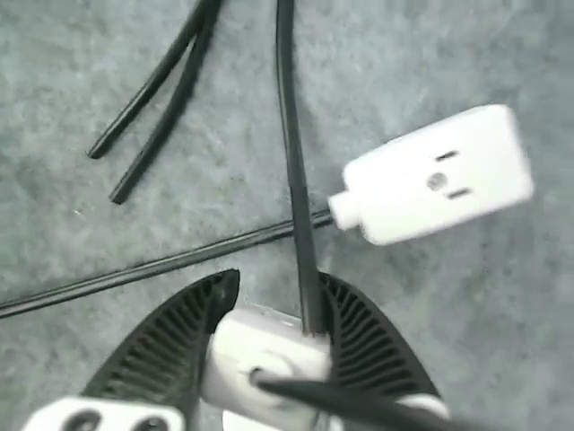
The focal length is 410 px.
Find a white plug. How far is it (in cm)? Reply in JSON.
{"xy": [459, 170], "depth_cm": 12.8}
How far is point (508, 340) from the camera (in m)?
0.164
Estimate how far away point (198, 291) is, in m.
0.114
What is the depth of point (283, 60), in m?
0.145
